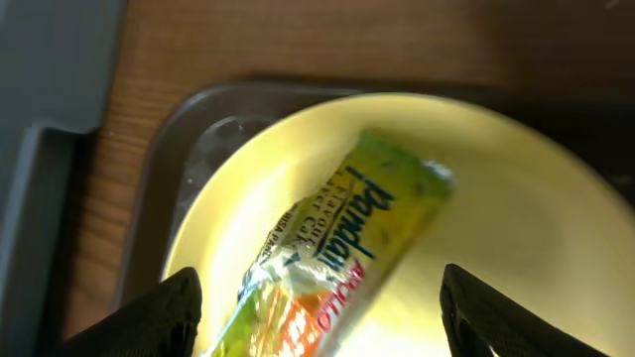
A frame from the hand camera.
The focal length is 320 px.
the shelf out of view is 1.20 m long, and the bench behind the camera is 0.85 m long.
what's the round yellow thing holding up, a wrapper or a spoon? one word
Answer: wrapper
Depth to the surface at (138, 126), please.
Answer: 19.2 centimeters
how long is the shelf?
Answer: 1.20 m
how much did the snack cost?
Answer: can't tell from the photo
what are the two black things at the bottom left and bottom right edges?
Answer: they're the tips of the gripper's fingers.
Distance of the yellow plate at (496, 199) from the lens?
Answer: 12.4 centimeters
